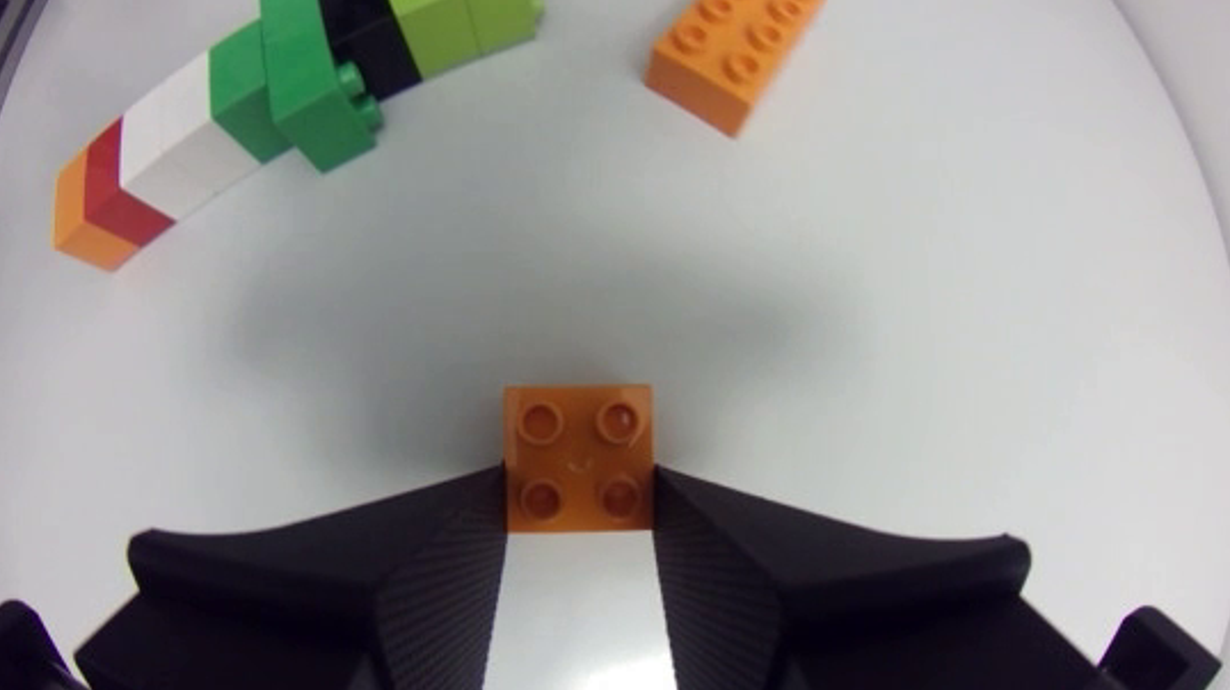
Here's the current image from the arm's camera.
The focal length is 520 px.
Please check if the small orange square brick's width goes beyond 0.73 inches. -> yep
